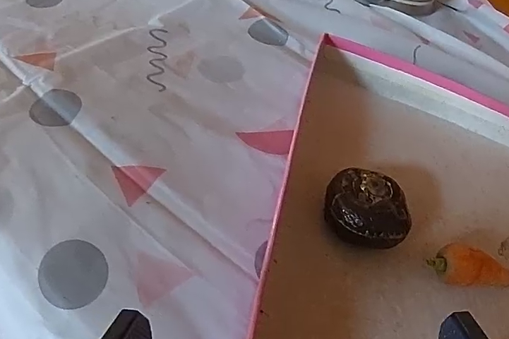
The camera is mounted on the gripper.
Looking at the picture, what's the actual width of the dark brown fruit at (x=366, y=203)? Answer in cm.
roughly 4 cm
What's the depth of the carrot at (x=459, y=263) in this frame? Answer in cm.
About 19 cm from the camera.
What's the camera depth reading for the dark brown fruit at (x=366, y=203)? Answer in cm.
Somewhere near 19 cm.
